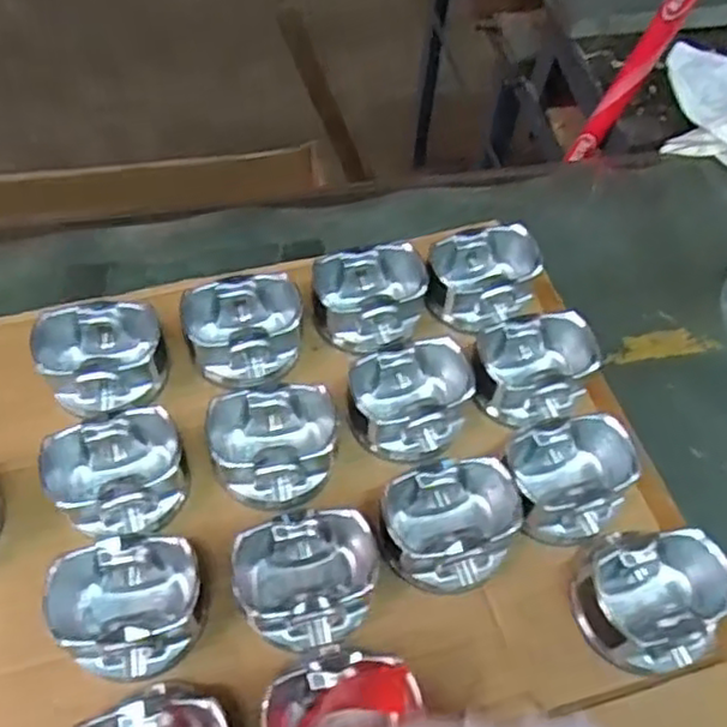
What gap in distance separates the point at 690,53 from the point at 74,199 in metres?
0.80

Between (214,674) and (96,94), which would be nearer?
(214,674)

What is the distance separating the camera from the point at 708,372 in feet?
1.82

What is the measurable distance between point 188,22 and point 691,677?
227.0cm

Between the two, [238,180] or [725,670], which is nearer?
[725,670]

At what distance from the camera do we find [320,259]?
47.4cm

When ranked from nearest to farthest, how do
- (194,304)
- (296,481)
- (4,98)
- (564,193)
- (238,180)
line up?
(296,481), (194,304), (564,193), (238,180), (4,98)

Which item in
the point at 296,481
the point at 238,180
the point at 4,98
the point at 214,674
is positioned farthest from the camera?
the point at 4,98

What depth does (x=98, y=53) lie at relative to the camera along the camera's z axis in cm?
216.1

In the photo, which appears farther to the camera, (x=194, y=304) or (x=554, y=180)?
(x=554, y=180)

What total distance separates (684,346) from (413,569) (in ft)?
1.02

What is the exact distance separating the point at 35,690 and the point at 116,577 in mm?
65

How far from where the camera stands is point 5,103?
6.771 feet

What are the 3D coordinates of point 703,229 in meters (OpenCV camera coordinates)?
(0.315, -0.124, 0.696)

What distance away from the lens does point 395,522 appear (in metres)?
0.41

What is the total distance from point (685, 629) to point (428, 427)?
164 mm

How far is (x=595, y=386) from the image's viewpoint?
0.49 meters

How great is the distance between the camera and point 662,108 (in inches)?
28.59

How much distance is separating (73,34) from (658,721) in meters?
2.29

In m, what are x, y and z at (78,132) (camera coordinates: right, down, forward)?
(-0.816, -0.661, 2.148)

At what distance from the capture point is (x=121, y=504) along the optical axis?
1.289 feet

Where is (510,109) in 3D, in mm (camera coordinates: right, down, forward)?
(191, -329, 973)

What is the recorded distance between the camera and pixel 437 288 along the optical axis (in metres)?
0.47
